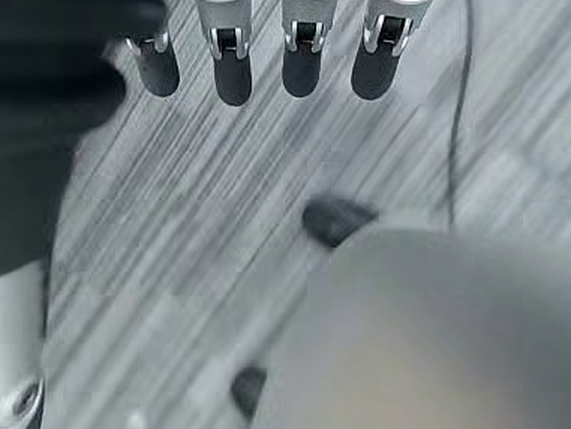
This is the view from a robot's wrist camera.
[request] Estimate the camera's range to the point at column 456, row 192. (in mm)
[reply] about 626 millimeters
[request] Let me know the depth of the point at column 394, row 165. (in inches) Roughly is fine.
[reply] about 25 inches
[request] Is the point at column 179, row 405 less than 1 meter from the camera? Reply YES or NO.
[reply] YES
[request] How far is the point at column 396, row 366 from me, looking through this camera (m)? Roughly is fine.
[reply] about 0.18 meters
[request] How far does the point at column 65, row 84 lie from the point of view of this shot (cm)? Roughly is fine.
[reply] about 5 centimeters
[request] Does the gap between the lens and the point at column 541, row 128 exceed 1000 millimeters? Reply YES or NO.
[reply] NO
